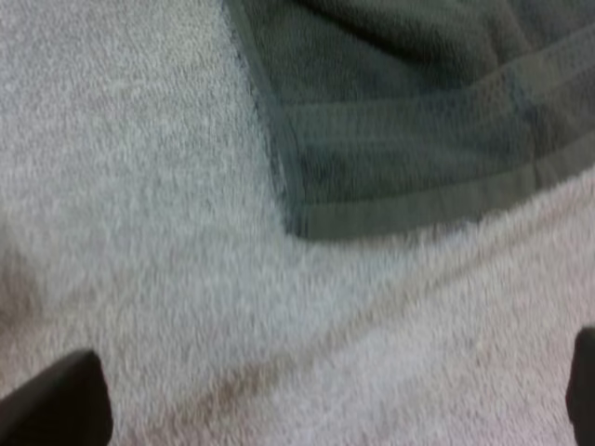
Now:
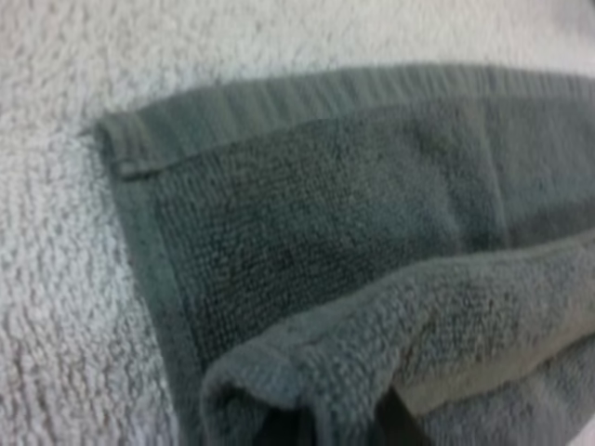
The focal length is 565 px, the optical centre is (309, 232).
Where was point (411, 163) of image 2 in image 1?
out of view
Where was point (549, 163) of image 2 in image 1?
out of view
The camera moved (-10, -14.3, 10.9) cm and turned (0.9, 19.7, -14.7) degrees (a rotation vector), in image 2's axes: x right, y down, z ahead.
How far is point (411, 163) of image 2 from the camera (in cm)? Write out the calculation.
In image 1: out of view, so can't triangulate
Depth by eye ~ 13.6 cm
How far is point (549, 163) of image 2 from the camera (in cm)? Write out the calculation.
In image 1: out of view, so can't triangulate
Depth by eye ~ 18.4 cm
